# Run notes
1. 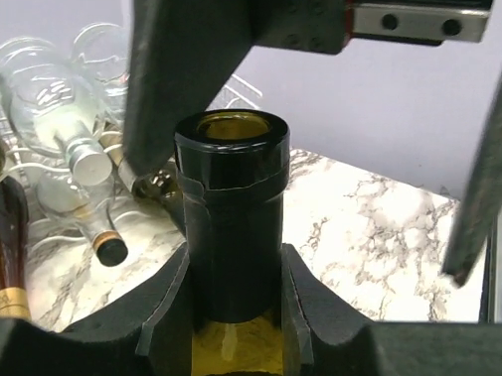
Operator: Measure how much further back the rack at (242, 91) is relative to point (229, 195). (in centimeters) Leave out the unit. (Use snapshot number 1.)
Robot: 43.3
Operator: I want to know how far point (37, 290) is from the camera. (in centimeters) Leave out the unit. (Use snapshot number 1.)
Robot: 40.6
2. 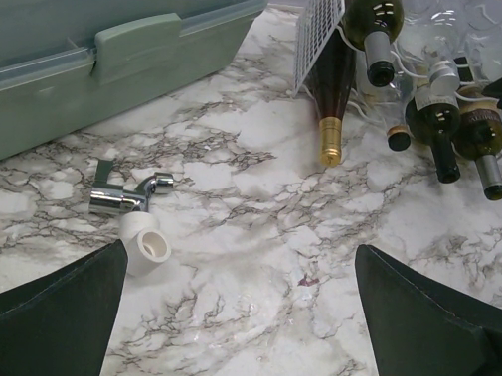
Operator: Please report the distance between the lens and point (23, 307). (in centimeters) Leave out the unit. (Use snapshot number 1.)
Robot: 33.8
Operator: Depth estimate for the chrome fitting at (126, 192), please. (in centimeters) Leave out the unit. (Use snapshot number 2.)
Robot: 38.1
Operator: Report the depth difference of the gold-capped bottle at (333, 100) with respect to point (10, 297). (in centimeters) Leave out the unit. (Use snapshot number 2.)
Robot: 44.5
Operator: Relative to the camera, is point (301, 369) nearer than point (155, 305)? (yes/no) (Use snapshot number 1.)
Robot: yes
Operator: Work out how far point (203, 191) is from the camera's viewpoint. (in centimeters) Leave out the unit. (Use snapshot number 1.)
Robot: 9.3
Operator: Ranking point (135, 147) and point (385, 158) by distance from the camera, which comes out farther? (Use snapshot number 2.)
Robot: point (385, 158)
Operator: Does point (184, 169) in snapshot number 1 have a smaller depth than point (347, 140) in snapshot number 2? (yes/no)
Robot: yes
